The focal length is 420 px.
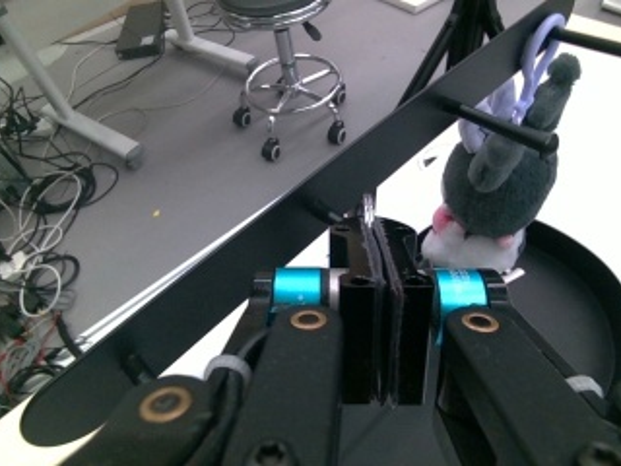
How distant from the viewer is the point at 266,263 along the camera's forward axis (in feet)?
0.415

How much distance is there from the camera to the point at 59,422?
102mm

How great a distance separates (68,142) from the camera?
5.080ft

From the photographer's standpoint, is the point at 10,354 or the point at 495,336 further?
the point at 10,354

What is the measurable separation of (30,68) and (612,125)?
5.177 ft

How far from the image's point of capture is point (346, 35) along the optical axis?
181.7 cm

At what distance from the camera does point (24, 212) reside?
1.334 metres

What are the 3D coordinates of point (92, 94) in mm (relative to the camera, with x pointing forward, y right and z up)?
(1741, -885, 564)

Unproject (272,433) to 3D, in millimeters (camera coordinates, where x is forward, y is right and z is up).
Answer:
(49, -4, -23)

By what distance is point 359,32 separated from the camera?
1.828 meters

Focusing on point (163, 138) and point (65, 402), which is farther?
point (163, 138)

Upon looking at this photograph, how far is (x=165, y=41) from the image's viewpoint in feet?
6.296

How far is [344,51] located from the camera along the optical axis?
1.748 meters

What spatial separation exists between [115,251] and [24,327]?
0.951 ft

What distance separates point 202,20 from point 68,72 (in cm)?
64.9

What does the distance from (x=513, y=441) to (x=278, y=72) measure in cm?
168.7

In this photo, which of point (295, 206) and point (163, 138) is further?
point (163, 138)

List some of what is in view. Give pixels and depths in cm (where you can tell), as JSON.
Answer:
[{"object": "rack bar", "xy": [305, 206], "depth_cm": 12.7}, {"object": "thin ring", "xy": [367, 206]}]
